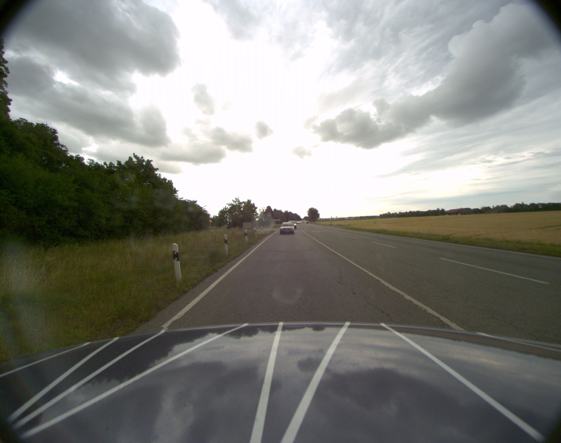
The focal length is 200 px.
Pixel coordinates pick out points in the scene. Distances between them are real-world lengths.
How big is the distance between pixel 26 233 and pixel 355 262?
1684 centimetres

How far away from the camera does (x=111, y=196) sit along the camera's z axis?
16.8 m

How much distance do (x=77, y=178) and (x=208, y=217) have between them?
15.5m

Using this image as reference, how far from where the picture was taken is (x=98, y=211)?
41.1ft

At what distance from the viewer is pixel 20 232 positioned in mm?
10466

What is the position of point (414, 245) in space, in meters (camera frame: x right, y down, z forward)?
(8.13, 1.33, 12.03)

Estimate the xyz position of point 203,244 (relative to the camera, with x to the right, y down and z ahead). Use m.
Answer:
(-5.64, 1.51, 14.30)

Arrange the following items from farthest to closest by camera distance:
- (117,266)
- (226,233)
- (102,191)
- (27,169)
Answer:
1. (226,233)
2. (102,191)
3. (27,169)
4. (117,266)

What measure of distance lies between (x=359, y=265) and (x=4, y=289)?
32.1ft

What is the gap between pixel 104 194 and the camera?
1633 centimetres

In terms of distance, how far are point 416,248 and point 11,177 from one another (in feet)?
67.4

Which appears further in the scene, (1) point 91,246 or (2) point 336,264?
(1) point 91,246

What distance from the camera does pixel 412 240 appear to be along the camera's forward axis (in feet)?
47.4

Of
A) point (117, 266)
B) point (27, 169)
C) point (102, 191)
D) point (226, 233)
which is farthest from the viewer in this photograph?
point (226, 233)

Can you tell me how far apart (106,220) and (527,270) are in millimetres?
22522

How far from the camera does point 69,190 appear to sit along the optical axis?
12032 mm

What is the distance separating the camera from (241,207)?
6059 cm

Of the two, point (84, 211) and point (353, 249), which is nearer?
point (353, 249)

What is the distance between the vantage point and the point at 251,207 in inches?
2358

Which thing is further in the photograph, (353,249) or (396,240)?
(396,240)

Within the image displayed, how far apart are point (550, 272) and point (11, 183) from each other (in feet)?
69.9

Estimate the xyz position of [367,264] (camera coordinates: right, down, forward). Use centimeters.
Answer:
(320, 150, 735)

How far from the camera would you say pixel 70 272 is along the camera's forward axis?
21.8ft
